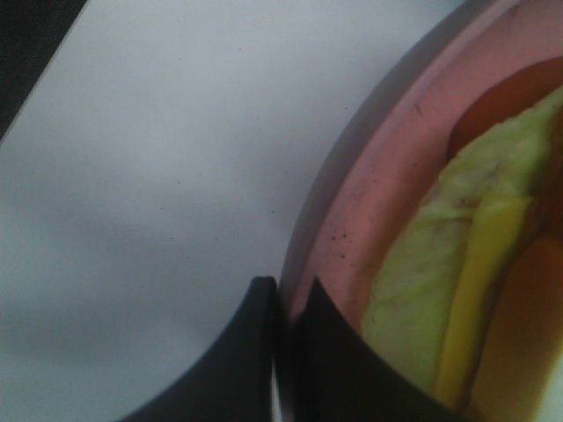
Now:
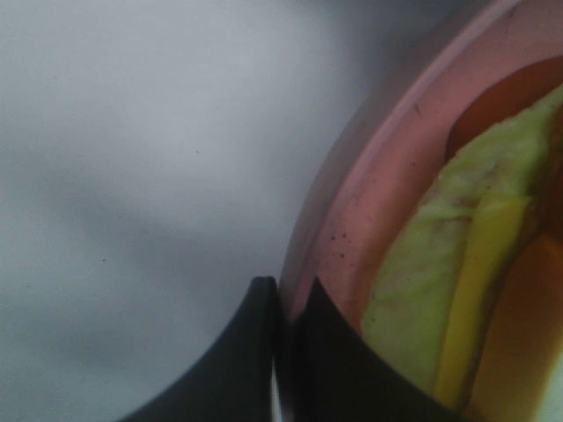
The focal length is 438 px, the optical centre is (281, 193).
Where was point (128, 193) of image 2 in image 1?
[294, 142]
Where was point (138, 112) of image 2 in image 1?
[303, 67]
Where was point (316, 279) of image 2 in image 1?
on the gripper
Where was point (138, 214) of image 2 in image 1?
[300, 160]
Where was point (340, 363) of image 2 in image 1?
on the gripper
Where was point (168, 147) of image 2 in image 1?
[325, 97]
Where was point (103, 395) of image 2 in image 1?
hidden
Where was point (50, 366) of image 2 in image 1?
[229, 301]
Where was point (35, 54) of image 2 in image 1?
[226, 20]
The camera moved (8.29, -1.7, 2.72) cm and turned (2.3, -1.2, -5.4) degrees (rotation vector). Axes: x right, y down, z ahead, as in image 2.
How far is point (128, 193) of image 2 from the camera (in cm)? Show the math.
In image 1: (294, 142)
Lens distortion: small
Without the rotation = (294, 142) rotated by (-2.3, 1.2, 5.4) degrees = (307, 162)
Shift in x = 307 - 128 = 179 px
Pixels from centre = 307 - 281 = 26 px
Depth = (focal length * move right - pixels from centre * move ahead) / shift = (438 * 8.29 - 26 * 2.72) / 179 = (3631.02 - 70.72) / 179 = 3560.3 / 179 = 19.9 cm
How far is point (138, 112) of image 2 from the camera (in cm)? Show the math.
In image 1: (303, 67)
Lens distortion: small
Without the rotation = (303, 67) rotated by (-2.3, 1.2, 5.4) degrees = (323, 89)
Shift in x = 323 - 138 = 185 px
Pixels from centre = 323 - 281 = 42 px
Depth = (focal length * move right - pixels from centre * move ahead) / shift = (438 * 8.29 - 42 * 2.72) / 185 = (3631.02 - 114.24) / 185 = 3516.78 / 185 = 19.0 cm
